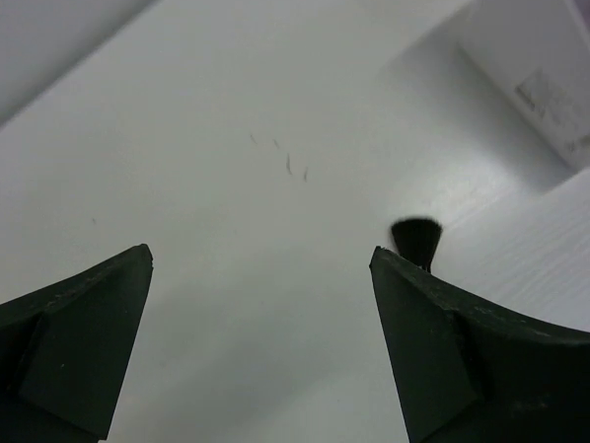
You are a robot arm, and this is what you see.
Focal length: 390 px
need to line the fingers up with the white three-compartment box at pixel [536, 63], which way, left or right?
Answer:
Right
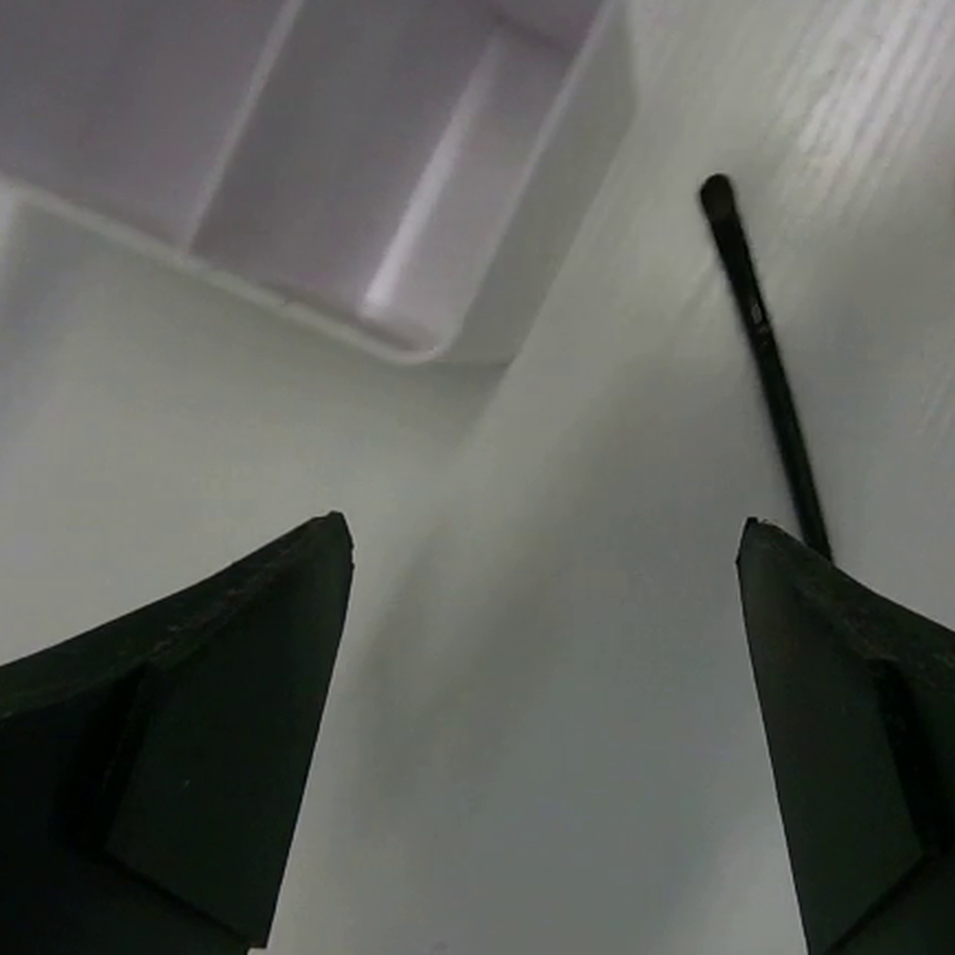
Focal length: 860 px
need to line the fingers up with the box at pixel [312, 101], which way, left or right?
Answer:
Left
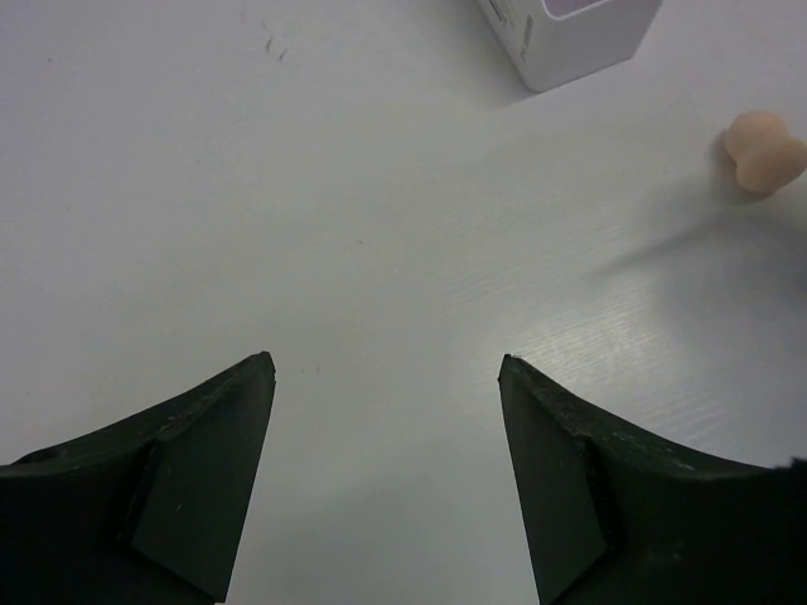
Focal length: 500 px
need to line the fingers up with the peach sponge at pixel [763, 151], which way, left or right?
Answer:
Right
